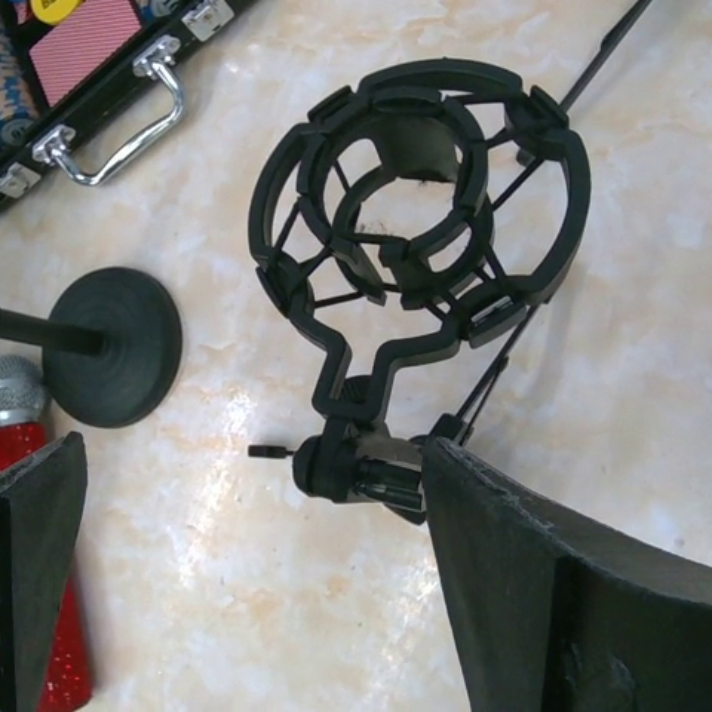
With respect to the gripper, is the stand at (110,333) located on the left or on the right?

Left.

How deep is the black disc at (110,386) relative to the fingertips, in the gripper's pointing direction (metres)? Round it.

Around 0.18 m.

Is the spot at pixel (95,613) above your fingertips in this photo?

No.

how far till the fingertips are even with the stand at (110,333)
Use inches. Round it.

Around 8 in.

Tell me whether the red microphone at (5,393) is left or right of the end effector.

Left.

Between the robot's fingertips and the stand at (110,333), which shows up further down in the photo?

The robot's fingertips.

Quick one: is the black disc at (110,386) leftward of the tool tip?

Yes.

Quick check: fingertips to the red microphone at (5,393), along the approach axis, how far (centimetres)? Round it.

Around 18 cm.

